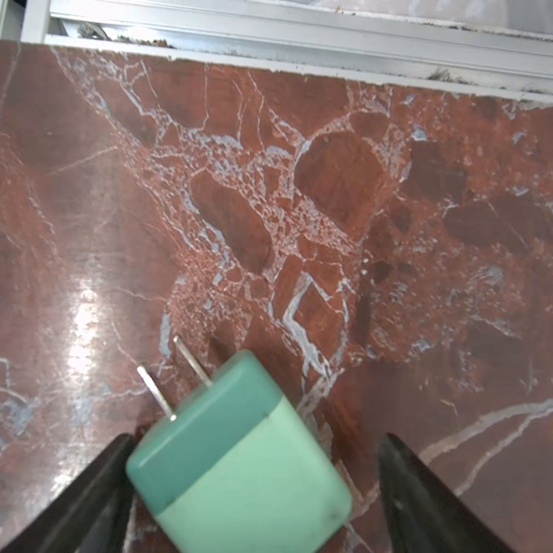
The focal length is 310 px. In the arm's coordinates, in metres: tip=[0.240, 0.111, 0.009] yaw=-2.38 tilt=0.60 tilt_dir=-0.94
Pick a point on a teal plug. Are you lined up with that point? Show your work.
Teal plug: pixel (238, 482)
Where the gripper would land, going straight down: (254, 454)
Error right in the image ≈ -0.006 m
Error up in the image ≈ 0.001 m
Image right, in the arm's axes = (cos(yaw), sin(yaw)) = (cos(-2.38), sin(-2.38)) = (-0.724, -0.690)
Image up, in the arm's axes = (-sin(yaw), cos(yaw)) = (0.690, -0.724)
Move = error right × image right + error up × image up = -0.006 × (-0.724, -0.690) + 0.001 × (0.690, -0.724) = (0.005, 0.003) m
New position = tip + move = (0.240, 0.111) + (0.005, 0.003) = (0.245, 0.114) m
Length of the move = √(0.005² + 0.003²) = 0.006 m
Lined up (within 0.02 m)? 0.006 < 0.02, so yes
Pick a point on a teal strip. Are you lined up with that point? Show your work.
Teal strip: pixel (185, 444)
Where the gripper would land, going straight down: (254, 454)
Error right in the image ≈ -0.018 m
Error up in the image ≈ 0.010 m
Image right, in the arm's axes = (cos(yaw), sin(yaw)) = (cos(-2.38), sin(-2.38)) = (-0.724, -0.690)
Image up, in the arm's axes = (-sin(yaw), cos(yaw)) = (0.690, -0.724)
Move = error right × image right + error up × image up = -0.018 × (-0.724, -0.690) + 0.010 × (0.690, -0.724) = (0.020, 0.005) m
New position = tip + move = (0.240, 0.111) + (0.020, 0.005) = (0.260, 0.116) m
Length of the move = √(0.020² + 0.005²) = 0.021 m
Lined up (within 0.02 m)? 0.021 ≥ 0.02, so no
